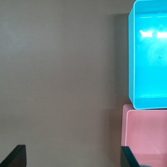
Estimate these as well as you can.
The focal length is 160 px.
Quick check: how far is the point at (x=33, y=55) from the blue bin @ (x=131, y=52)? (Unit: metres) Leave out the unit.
0.341
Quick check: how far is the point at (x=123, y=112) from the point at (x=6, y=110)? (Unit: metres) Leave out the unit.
0.444
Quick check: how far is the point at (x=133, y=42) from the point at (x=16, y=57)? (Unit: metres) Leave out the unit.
0.407
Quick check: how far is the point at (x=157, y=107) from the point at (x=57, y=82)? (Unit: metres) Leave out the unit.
0.354
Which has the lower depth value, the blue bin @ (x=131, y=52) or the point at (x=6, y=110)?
blue bin @ (x=131, y=52)
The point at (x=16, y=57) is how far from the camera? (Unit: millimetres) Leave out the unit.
588
